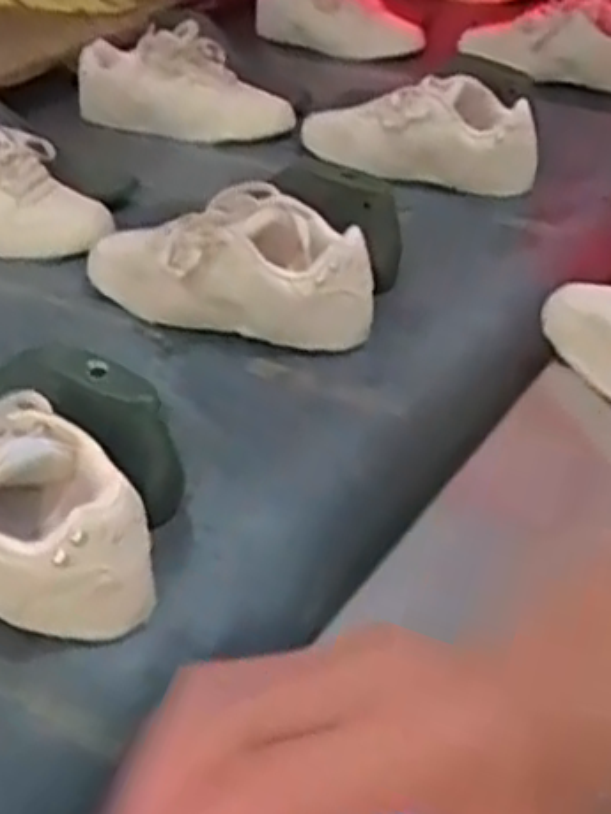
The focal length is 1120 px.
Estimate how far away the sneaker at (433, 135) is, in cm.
117.0
